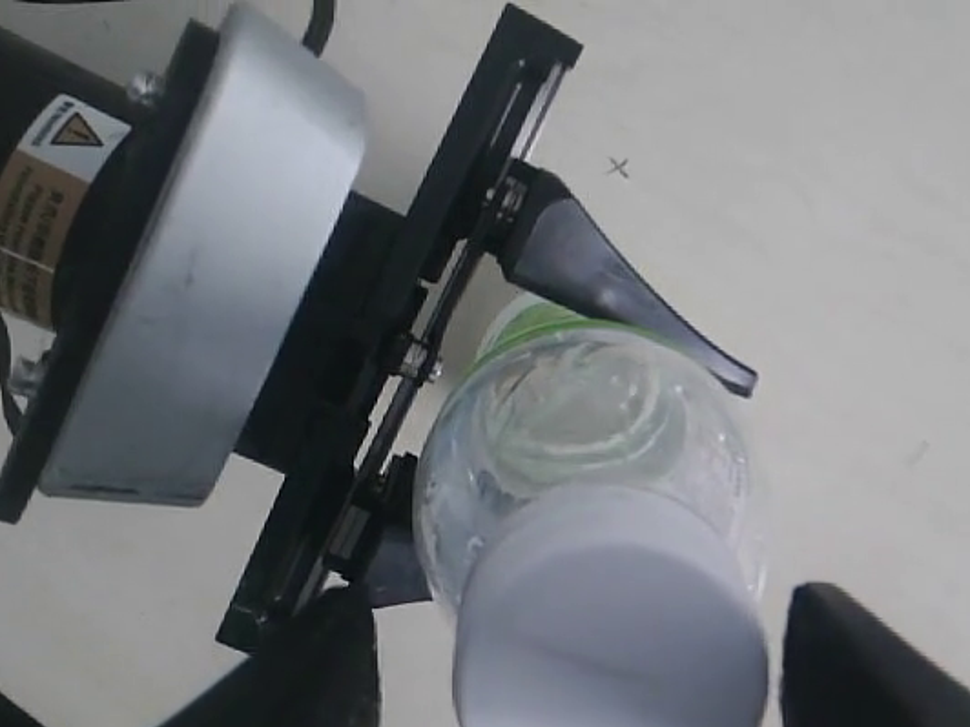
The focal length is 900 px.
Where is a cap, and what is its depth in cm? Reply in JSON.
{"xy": [609, 645], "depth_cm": 10.6}
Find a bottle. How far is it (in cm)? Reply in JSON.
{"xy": [589, 520], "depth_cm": 10.8}
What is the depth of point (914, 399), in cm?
32.4
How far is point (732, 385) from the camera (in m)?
0.221
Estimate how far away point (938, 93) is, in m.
0.320
